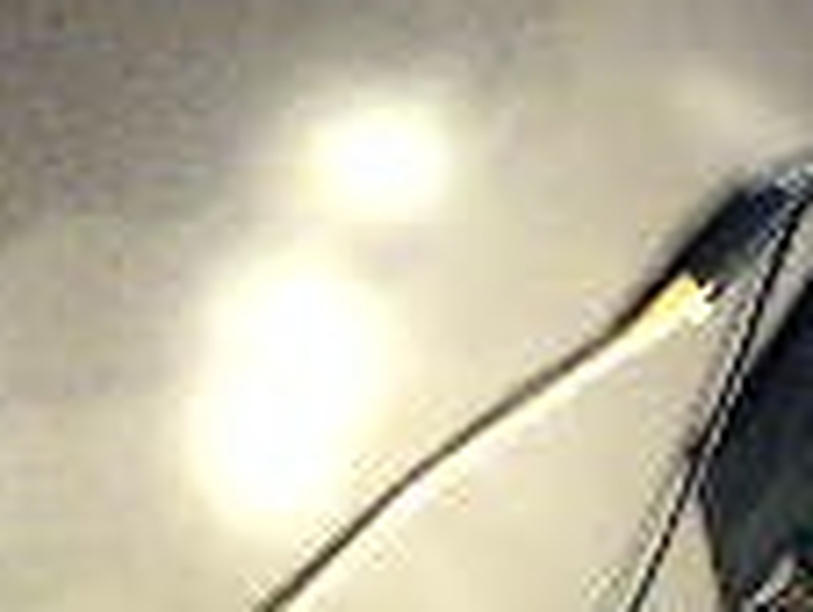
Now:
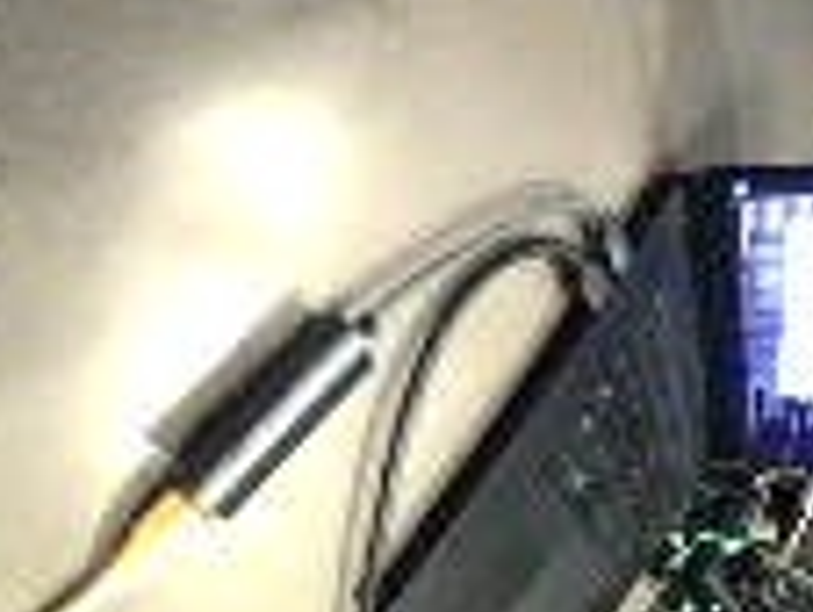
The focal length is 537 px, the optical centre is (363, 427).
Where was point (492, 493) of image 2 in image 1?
[788, 379]
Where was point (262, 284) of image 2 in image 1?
[734, 153]
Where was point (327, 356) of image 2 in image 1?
[775, 210]
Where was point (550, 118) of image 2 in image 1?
out of view
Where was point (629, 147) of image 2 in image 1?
out of view
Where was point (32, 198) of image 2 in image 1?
[668, 36]
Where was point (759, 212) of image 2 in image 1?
out of view
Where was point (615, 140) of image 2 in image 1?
out of view
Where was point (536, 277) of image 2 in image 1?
out of view
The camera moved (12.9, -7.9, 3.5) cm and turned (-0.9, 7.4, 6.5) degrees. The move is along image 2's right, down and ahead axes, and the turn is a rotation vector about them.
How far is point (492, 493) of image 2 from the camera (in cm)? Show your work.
Same point in image 1: (788, 379)
Lens distortion: too large to triangulate
Depth by eye ≈ 22.3 cm
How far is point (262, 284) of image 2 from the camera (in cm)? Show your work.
Same point in image 1: (734, 153)
Lens distortion: too large to triangulate
Depth by eye ≈ 13.8 cm
